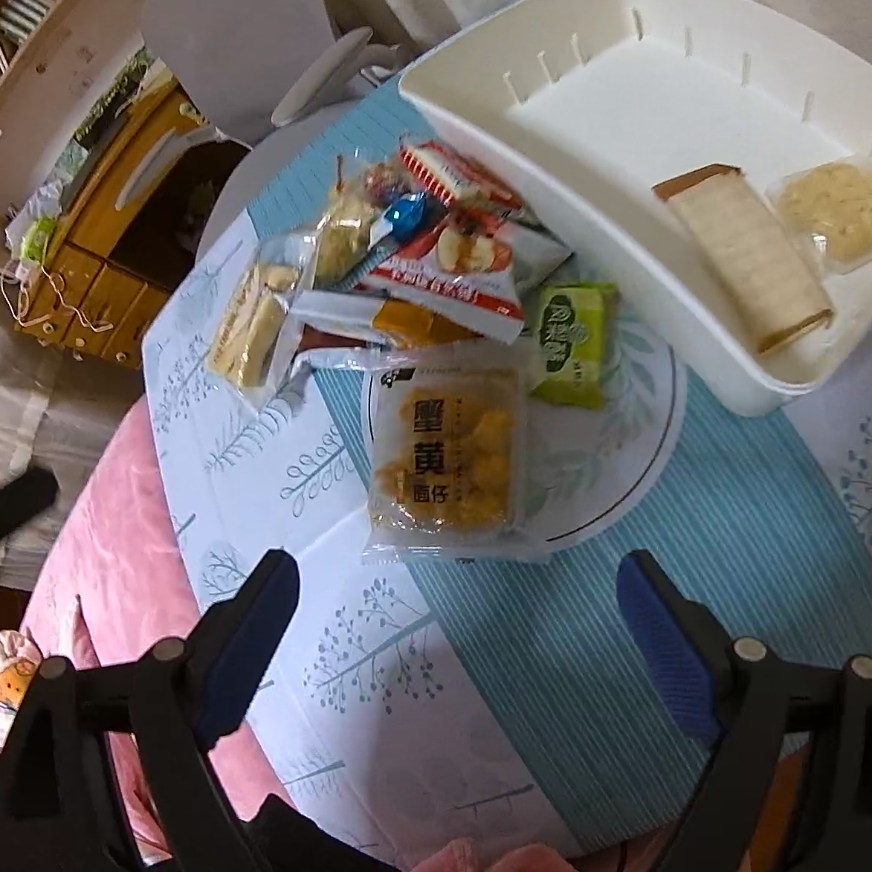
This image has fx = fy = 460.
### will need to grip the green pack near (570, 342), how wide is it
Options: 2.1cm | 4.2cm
4.2cm

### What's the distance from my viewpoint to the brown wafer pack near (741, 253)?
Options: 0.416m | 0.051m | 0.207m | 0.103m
0.207m

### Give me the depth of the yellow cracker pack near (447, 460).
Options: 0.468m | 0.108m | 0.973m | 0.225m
0.225m

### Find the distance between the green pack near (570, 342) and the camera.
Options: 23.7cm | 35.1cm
23.7cm

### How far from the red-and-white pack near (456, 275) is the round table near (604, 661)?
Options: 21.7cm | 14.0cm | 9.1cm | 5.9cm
21.7cm

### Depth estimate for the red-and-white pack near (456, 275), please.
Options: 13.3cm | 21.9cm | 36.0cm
21.9cm

